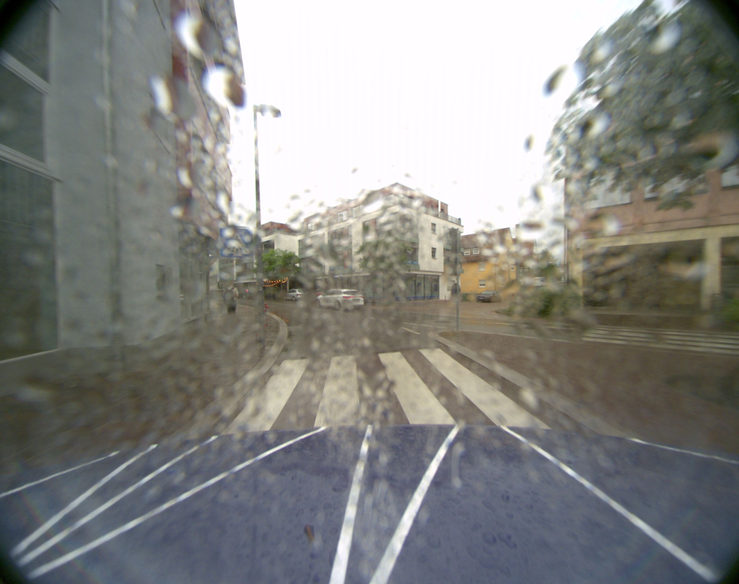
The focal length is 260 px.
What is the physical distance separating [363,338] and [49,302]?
6.74m

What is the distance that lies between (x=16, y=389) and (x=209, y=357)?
2760 millimetres

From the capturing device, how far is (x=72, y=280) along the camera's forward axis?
4.48 m

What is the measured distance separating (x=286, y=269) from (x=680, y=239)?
32341 millimetres

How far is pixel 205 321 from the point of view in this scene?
444 inches

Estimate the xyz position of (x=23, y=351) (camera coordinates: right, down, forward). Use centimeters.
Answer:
(-598, 98, 447)

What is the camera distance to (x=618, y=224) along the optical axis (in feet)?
37.2

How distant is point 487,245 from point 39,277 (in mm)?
47205

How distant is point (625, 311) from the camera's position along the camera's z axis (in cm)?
1304

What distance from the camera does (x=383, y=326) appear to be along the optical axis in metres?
10.7

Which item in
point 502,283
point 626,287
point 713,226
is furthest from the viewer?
point 502,283

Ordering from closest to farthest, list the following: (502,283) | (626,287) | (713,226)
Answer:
1. (713,226)
2. (626,287)
3. (502,283)

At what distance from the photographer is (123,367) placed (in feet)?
15.2

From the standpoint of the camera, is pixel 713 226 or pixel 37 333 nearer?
pixel 37 333

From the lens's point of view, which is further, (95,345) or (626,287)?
(626,287)

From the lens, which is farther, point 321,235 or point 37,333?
point 321,235

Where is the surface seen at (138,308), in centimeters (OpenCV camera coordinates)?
(-439, 26, 490)

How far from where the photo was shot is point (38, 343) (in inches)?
175

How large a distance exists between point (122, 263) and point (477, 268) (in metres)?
44.6

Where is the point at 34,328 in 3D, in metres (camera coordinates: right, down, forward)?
(-5.76, 0.57, 4.44)

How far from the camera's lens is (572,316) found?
454 inches

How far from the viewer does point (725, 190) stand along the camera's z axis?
9.76 m

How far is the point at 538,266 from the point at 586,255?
3812cm
